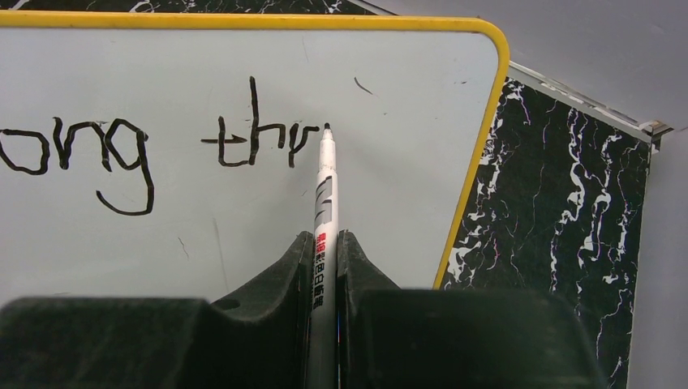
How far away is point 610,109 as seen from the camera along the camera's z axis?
0.539 metres

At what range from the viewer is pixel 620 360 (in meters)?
0.404

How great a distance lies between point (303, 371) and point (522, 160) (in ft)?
1.485

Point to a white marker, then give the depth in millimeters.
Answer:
[325,190], 148 millimeters

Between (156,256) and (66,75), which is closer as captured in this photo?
(66,75)

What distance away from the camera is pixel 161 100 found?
17.1cm

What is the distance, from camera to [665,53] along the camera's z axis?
1.453ft

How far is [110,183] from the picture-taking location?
0.194m

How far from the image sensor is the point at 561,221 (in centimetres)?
44.5

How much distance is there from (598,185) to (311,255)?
49.8cm

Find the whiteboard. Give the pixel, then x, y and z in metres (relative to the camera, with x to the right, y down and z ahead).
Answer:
(389,211), at (0.030, 0.009, 0.235)

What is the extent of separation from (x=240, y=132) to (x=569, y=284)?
42.6 cm

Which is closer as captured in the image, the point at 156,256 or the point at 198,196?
the point at 198,196

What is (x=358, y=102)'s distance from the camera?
0.613ft

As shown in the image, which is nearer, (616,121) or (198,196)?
(198,196)

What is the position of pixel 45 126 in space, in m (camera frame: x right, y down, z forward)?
(-0.146, -0.035, 0.170)

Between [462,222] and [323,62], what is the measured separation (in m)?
0.308

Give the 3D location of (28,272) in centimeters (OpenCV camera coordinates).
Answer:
(-20.1, 4.7, 22.1)

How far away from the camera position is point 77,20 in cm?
14.6
